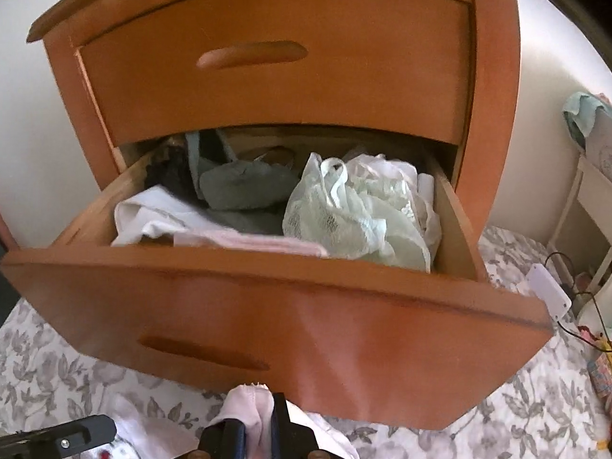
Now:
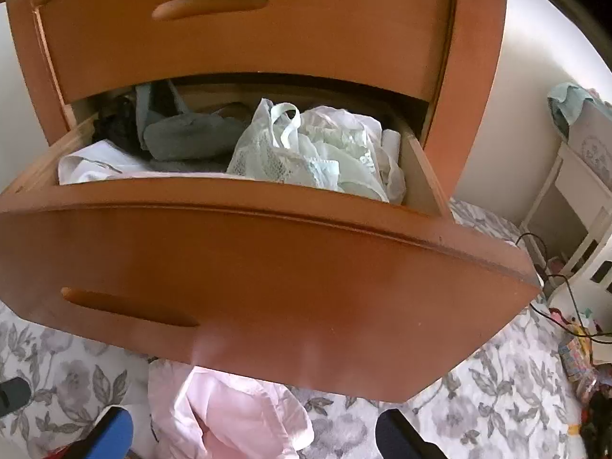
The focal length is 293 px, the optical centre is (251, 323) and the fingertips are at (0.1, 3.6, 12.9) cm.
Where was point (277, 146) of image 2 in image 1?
[330, 204]
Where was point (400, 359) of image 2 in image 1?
[440, 395]
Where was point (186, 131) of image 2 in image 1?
[239, 180]
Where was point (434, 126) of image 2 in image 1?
[464, 167]
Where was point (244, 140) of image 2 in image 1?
[296, 194]
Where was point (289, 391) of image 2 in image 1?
[334, 422]
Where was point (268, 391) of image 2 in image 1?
[314, 423]
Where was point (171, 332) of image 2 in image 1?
[236, 374]
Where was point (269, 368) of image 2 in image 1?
[323, 404]
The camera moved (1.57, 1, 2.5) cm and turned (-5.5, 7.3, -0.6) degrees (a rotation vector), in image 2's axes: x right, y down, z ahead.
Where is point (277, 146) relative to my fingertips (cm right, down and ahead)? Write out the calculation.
Same point in image 1: (330, 204)
Lens distortion: too large to triangulate
Depth: about 16.9 cm
Right of the camera: about 1.7 cm
Down from the camera: about -11.8 cm
From the fingertips = (right, down, depth) - fingertips = (1.7, -11.8, 16.9) - (0.1, 3.6, 12.9) = (1.6, -15.4, 4.0) cm
Would the fingertips close on that exact spot? no
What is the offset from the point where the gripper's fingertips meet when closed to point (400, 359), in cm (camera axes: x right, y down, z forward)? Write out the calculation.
Same point in image 1: (440, 395)
Lens distortion: too large to triangulate
Depth: about 13.7 cm
Right of the camera: about 7.7 cm
Down from the camera: about 1.9 cm
From the fingertips = (right, down, depth) - fingertips = (7.7, 1.9, 13.7) - (0.1, 3.6, 12.9) = (7.6, -1.7, 0.8) cm
Would the fingertips close on that exact spot? no
